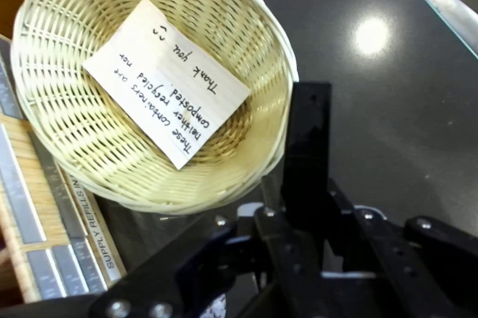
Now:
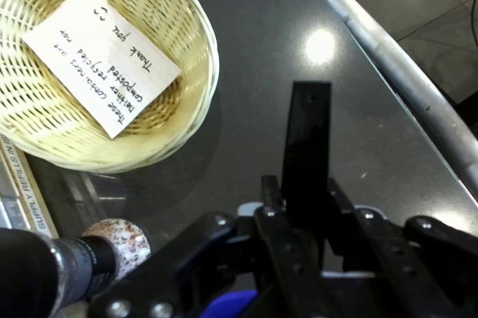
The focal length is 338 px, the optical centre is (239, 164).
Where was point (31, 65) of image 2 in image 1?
[92, 93]
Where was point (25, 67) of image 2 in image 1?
[87, 96]
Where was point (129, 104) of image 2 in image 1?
[194, 131]
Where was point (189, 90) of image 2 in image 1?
[262, 112]
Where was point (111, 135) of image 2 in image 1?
[177, 166]
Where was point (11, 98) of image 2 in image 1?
[75, 131]
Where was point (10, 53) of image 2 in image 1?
[72, 82]
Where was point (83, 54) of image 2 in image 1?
[143, 78]
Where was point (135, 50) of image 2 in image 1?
[198, 70]
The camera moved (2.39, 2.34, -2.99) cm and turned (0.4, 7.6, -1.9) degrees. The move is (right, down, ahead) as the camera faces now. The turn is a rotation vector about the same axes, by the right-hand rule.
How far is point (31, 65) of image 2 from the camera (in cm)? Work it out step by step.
Same point in image 1: (92, 93)
Lens distortion: small
With the camera's turn undone = (92, 93) rotated by (-0.4, -7.6, 1.9) degrees = (38, 85)
Shift in y = 85 - 65 = 20 px
Pixels from centre = 85 - 164 = -79 px
Depth = (focal length × move down - pixels from centre × move ahead) / shift = (338 × 2.34 - (-79) × (-2.99)) / 20 = (790.92 - 236.21) / 20 = 554.71 / 20 = 27.7 cm
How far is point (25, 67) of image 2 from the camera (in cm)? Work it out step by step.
Same point in image 1: (87, 96)
Lens distortion: small
With the camera's turn undone = (87, 96) rotated by (-0.4, -7.6, 1.9) degrees = (32, 87)
Shift in y = 87 - 67 = 20 px
Pixels from centre = 87 - 164 = -77 px
Depth = (focal length × move down - pixels from centre × move ahead) / shift = (338 × 2.34 - (-77) × (-2.99)) / 20 = (790.92 - 230.23) / 20 = 560.69 / 20 = 28.0 cm
